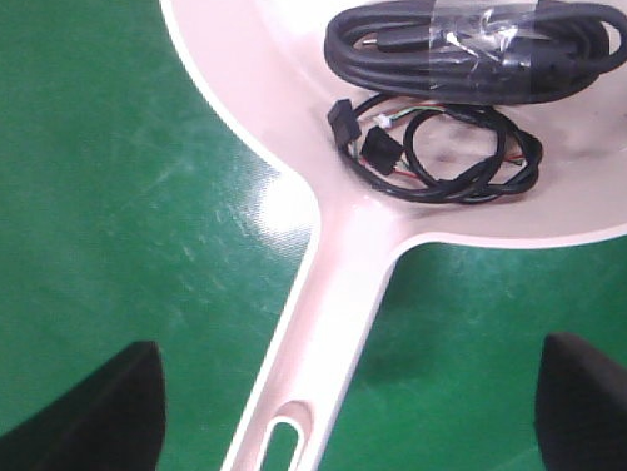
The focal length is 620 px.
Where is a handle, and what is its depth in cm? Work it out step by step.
Location: (332, 307)
Edge pixels: (263, 363), (343, 394)
Size in pixels = sqrt((343 - 263)**2 + (394 - 363)**2) = 86 px
Physical size ~ 2.9 cm
Depth = focal length * physical size / size in pixels = 620 * 2.9 / 86 = 20.9 cm
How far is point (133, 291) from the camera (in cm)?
31.8
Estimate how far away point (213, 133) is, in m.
0.281
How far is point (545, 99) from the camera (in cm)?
21.5
